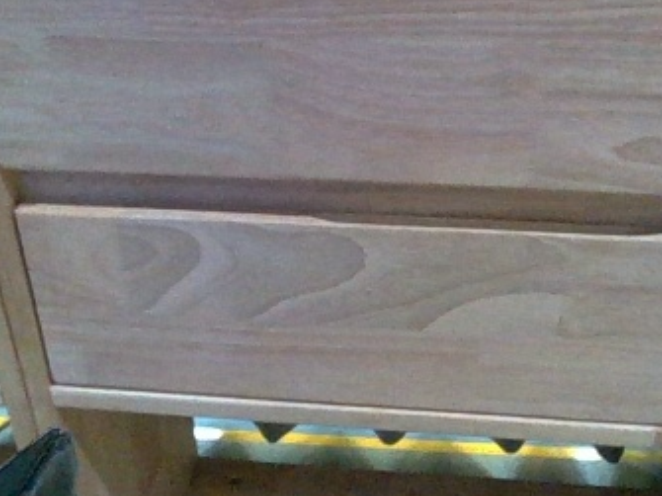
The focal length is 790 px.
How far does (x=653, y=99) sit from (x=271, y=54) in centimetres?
19.0

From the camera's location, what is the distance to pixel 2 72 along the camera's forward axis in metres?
0.420

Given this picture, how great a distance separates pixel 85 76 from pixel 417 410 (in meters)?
0.284

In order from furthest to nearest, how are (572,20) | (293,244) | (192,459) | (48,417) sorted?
(192,459) > (48,417) > (293,244) > (572,20)

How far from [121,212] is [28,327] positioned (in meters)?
0.112

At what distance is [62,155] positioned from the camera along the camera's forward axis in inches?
17.42

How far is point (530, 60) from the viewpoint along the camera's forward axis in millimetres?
386

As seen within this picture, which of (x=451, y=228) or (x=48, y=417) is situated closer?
(x=451, y=228)

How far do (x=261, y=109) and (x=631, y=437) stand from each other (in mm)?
307

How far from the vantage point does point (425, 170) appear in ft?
1.386

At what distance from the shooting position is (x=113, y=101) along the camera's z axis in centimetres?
42.2

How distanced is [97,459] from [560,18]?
0.479 m

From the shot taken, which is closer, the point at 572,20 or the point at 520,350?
the point at 572,20

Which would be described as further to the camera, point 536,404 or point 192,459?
point 192,459

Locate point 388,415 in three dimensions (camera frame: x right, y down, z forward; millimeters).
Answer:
(37, 109, 508)

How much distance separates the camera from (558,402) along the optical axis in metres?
0.491

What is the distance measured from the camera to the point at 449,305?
46.4cm

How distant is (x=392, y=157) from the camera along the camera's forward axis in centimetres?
42.0

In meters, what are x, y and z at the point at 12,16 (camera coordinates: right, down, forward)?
(-0.163, -0.118, 0.405)

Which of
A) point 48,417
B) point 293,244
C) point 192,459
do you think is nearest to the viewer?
point 293,244

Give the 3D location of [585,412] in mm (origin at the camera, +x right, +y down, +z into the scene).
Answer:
(161, 104, 492)

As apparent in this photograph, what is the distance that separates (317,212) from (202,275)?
0.081 metres

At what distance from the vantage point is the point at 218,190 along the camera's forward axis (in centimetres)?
45.1
